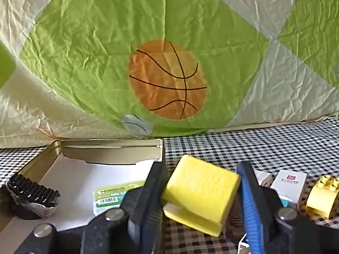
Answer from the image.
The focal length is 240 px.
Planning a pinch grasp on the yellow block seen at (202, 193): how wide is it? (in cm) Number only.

2.9

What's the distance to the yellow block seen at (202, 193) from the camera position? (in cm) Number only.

9.8

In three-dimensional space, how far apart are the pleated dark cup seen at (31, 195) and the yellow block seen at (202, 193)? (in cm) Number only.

23.6

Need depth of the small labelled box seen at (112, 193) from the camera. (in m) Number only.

0.258

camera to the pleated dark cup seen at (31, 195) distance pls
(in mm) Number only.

215

